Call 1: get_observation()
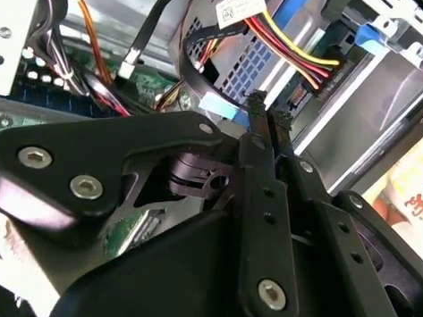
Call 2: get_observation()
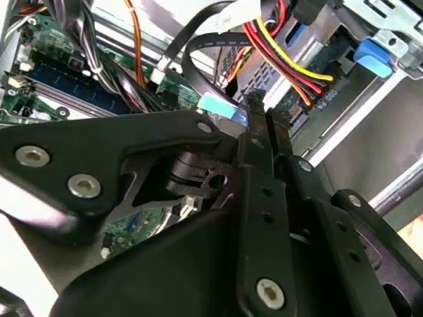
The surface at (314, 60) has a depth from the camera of 15.8 centimeters.
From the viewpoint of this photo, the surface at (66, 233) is 6.9 centimeters away.
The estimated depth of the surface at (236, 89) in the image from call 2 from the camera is 23.3 centimeters.
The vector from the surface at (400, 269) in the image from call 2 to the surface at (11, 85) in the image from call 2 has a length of 32.6 centimeters.
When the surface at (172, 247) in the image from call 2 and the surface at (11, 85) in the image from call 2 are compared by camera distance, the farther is the surface at (11, 85) in the image from call 2.
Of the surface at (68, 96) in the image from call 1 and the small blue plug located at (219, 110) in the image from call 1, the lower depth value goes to the small blue plug located at (219, 110) in the image from call 1.
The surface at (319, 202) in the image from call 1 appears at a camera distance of 10.0 centimeters.
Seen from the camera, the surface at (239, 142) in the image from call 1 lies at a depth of 11.7 centimeters.
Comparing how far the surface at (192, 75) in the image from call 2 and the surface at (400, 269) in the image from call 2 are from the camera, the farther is the surface at (192, 75) in the image from call 2.
